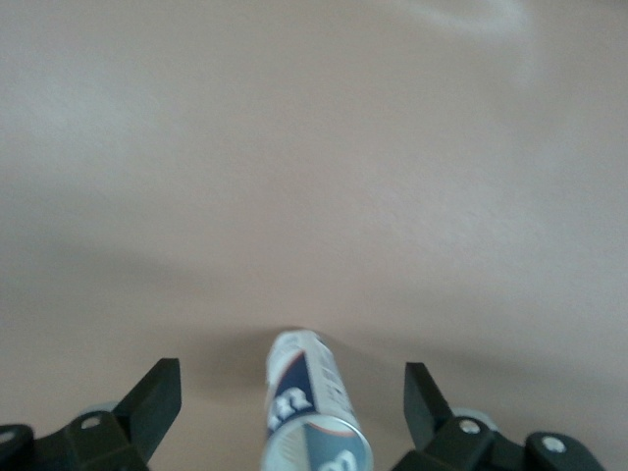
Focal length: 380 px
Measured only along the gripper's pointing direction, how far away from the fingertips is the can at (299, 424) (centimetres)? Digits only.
9.6

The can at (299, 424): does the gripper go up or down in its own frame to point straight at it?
down

